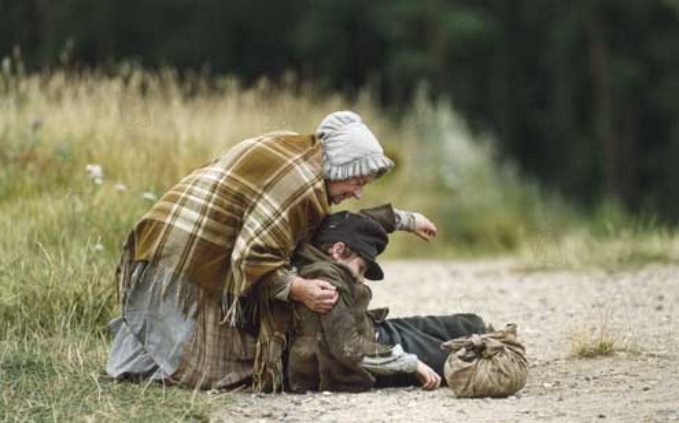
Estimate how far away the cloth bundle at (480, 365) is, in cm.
1032.0
